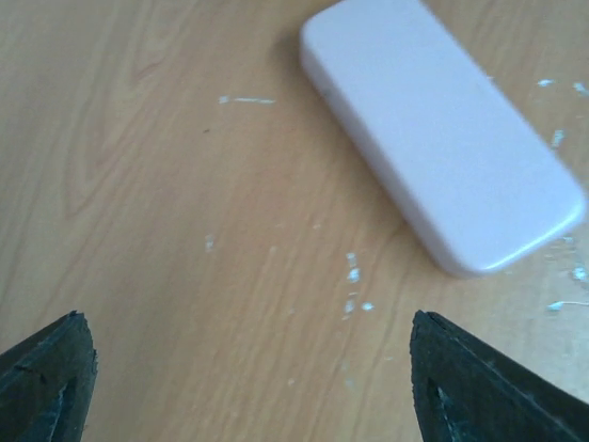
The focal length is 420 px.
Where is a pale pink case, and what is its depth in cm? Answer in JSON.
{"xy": [480, 188], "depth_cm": 19.1}
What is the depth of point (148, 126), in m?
0.262
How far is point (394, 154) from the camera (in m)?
0.203
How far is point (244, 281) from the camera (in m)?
0.224
